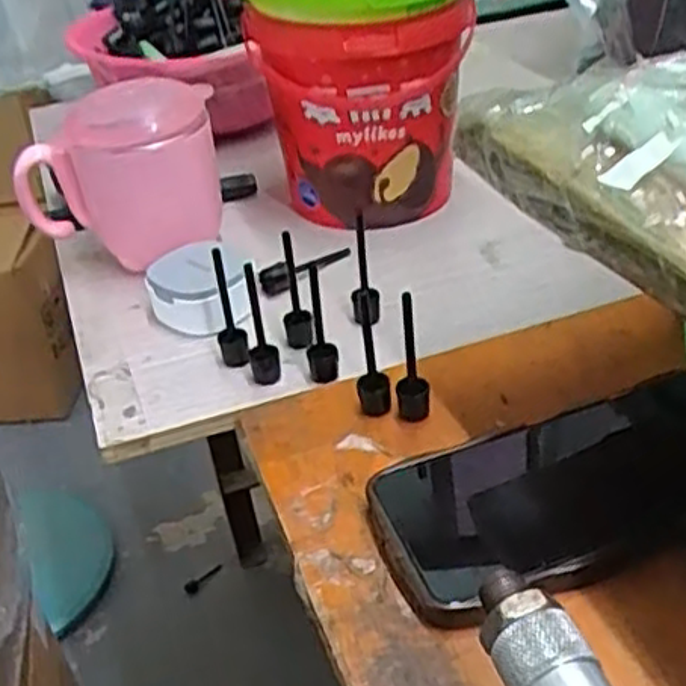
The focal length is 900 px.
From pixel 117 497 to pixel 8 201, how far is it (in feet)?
1.74

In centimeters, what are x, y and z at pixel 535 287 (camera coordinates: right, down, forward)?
(10.7, -3.0, 49.7)

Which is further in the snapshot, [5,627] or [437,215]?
[5,627]

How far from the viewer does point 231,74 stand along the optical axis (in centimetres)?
62.7

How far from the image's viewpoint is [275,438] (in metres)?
0.40

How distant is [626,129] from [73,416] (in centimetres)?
138.1

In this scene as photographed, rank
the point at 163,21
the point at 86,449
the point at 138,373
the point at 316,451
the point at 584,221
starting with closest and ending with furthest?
the point at 584,221
the point at 316,451
the point at 138,373
the point at 163,21
the point at 86,449

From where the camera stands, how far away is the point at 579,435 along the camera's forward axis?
0.50m

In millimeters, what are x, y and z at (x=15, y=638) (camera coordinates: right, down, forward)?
(-235, 212, 650)

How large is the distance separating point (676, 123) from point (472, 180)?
1.022 ft

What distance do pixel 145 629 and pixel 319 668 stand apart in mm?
270

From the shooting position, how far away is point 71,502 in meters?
1.41

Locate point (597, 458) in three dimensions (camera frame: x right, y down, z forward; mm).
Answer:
(145, 66, 506)

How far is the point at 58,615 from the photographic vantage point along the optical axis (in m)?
1.21

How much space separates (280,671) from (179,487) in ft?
1.43

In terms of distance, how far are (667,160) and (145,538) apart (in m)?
1.17

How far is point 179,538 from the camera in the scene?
4.328ft

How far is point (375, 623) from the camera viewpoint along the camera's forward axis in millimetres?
319

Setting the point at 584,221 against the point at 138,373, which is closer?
the point at 584,221

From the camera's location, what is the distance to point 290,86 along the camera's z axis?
510 millimetres

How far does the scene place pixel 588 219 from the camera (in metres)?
0.28

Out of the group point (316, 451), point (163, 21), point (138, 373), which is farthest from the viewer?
point (163, 21)

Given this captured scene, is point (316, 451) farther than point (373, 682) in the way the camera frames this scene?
Yes
